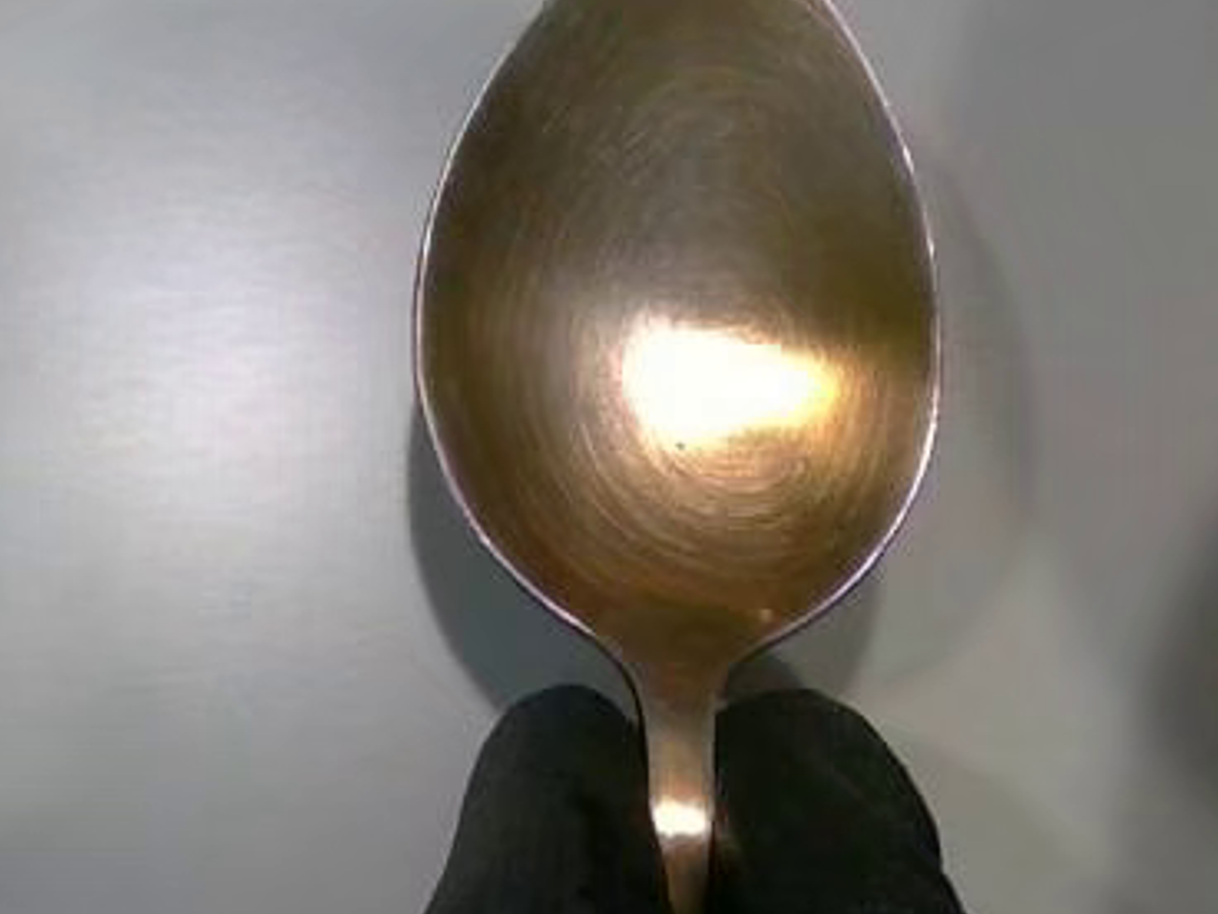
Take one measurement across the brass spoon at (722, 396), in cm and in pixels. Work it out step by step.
Physical size ~ 4.3 cm
Opposite edges: (474, 527), (934, 286)
Size in the image = sqrt((934 - 474)**2 + (527 - 286)**2) = 519 px
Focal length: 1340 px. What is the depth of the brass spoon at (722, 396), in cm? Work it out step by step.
Distance from the camera = focal length * physical size / size in the image = 1340 * 4.3 / 519 = 11.1 cm
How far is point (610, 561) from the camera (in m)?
0.10
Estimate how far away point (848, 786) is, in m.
0.09
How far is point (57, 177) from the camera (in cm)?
12.5
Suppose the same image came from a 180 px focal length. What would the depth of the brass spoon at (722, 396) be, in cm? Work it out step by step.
Distance from the camera = focal length * physical size / size in the image = 180 * 4.3 / 519 = 1.5 cm
